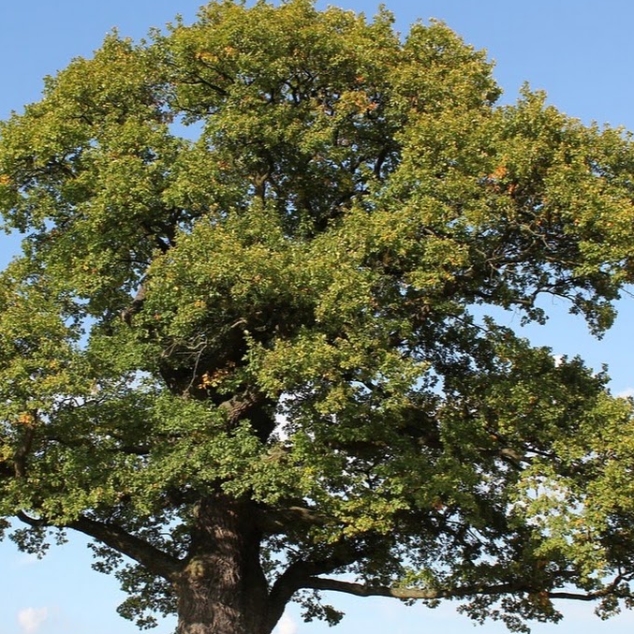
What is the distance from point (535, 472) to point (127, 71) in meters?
13.5

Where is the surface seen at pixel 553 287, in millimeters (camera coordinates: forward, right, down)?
(22675, 5459, -691)

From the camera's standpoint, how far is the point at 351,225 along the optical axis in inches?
838

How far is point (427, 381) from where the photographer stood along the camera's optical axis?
925 inches

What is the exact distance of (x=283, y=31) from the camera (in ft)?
77.9

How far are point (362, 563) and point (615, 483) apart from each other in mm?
7003

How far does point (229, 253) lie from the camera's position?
1987 centimetres

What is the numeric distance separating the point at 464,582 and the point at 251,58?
1301 centimetres

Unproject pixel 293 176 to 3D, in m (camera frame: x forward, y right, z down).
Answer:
(24.53, -0.57, -3.46)

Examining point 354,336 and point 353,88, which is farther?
point 353,88

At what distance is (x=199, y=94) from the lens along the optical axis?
2425cm

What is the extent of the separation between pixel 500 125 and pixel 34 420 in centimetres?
1146

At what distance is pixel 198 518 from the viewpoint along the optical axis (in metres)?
23.1

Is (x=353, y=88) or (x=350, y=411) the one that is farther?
(x=353, y=88)

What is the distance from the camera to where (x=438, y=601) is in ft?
73.3

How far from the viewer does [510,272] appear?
2258cm

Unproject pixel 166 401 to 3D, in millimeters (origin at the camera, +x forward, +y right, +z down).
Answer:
(20282, -3083, 1727)

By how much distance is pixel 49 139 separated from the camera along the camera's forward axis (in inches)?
915

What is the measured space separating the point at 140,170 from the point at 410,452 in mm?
8567

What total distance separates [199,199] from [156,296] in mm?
2656

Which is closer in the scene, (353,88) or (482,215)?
(482,215)
